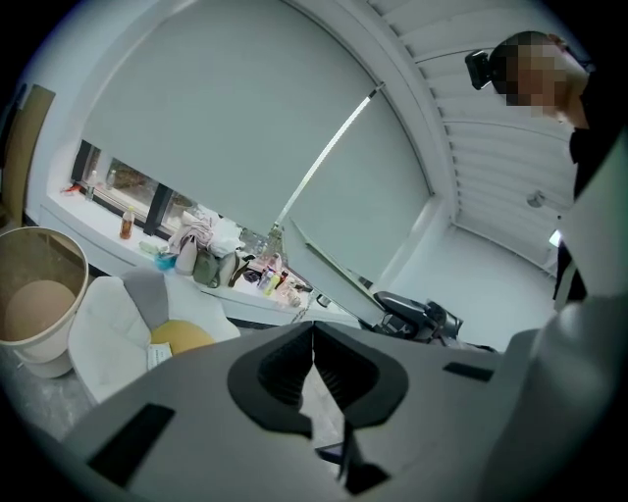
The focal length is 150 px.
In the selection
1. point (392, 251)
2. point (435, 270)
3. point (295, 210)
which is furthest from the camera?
point (435, 270)

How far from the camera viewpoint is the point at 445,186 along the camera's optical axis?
160.2cm

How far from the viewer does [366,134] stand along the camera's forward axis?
1055 millimetres

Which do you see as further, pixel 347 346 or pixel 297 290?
pixel 297 290

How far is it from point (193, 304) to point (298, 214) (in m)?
0.950

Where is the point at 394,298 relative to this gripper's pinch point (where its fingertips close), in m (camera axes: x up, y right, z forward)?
(-0.021, 0.115, 0.091)

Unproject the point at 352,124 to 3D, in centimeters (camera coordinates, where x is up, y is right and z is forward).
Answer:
(104.0, 32.6, 98.5)

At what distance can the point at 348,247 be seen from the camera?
1.439 metres

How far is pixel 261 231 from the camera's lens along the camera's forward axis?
3.509 ft

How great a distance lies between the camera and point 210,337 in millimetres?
642

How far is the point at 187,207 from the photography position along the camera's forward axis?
0.965m

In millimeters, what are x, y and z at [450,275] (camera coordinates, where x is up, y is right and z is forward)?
(-461, 2478, 2082)

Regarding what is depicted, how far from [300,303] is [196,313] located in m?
0.823

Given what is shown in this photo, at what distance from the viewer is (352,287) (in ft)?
0.573

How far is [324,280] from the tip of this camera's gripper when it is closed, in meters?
0.052

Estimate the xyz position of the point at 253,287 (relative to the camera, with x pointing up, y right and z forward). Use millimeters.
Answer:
(-302, -469, 1101)

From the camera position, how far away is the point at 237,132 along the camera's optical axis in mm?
741

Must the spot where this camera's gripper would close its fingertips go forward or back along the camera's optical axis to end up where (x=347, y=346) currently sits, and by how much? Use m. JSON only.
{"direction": "back", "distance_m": 0.040}

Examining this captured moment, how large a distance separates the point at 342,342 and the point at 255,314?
1.232m

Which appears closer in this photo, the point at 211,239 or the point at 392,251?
the point at 211,239

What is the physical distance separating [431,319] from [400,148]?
1681mm

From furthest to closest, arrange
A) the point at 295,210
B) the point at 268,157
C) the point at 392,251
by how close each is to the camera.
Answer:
the point at 392,251
the point at 295,210
the point at 268,157

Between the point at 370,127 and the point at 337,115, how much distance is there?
340 mm

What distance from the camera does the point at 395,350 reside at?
2.42 inches

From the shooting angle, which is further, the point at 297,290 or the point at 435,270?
the point at 435,270

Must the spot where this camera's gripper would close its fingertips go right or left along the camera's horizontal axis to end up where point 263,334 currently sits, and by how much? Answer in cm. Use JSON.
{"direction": "left", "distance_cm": 3.9}

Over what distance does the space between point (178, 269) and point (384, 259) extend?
192.3 cm
